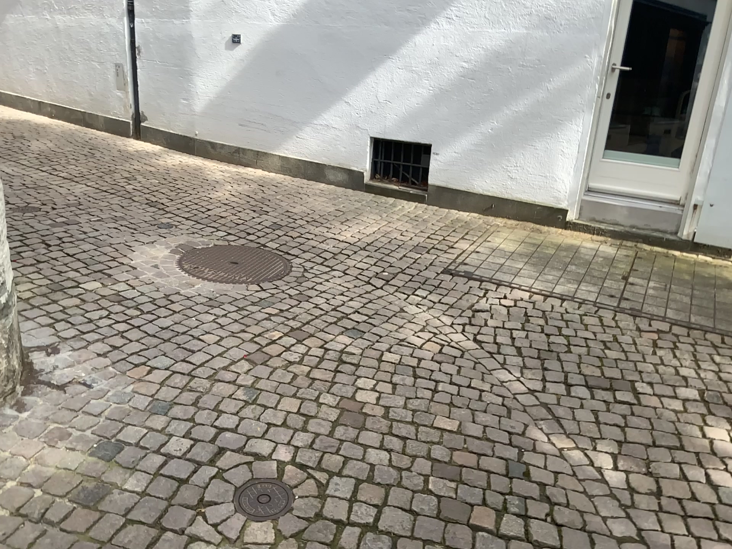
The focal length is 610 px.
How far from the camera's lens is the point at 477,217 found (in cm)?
498

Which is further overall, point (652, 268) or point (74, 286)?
point (652, 268)

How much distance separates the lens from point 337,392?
8.54 ft

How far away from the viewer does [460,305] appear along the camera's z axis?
3.57 meters

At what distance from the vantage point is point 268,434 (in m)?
2.29

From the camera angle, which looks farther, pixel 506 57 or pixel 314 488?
pixel 506 57

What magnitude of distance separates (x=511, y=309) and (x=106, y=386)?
222 cm

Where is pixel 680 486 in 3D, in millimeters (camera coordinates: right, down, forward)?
(1159, 764, 2201)

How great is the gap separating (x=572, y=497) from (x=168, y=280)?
2.48 meters

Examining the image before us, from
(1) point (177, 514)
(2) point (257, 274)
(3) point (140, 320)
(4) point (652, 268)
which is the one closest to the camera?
(1) point (177, 514)

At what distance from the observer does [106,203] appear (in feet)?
15.9

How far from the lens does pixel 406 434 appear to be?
2.36 meters

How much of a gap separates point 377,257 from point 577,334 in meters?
1.49

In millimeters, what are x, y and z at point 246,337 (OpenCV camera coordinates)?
(-560, 308, 2990)

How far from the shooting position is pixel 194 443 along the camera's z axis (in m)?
2.20

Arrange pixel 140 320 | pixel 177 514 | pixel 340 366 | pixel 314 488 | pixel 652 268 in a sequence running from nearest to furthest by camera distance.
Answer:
pixel 177 514, pixel 314 488, pixel 340 366, pixel 140 320, pixel 652 268

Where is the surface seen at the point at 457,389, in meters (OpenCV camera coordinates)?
(0.44, 0.51, 2.71)

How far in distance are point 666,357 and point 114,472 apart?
261 cm

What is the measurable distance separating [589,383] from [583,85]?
103 inches

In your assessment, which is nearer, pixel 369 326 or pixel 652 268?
pixel 369 326

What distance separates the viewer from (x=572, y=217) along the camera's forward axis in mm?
4844

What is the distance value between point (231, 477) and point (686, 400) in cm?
202

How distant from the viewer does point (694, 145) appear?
4.27 metres
